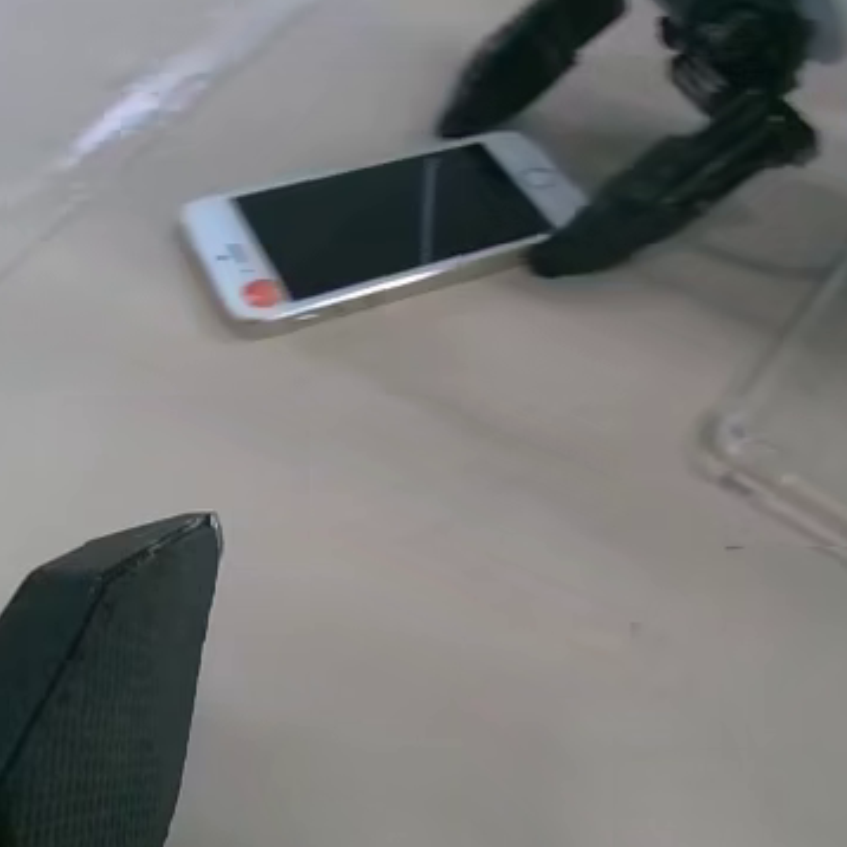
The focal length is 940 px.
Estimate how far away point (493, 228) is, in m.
0.280
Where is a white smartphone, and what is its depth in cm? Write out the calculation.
Position in the image: (353, 237)
Edges: (203, 271), (577, 187)
Span in the image = sqrt((577 - 203)^2 + (271 - 187)^2) = 383 px
Actual span: about 12.0 cm
Depth = focal length * actual span / span in the image = 940 * 12.0 / 383 = 29.5 cm
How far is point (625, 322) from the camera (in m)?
0.270
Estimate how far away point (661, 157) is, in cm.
26.3
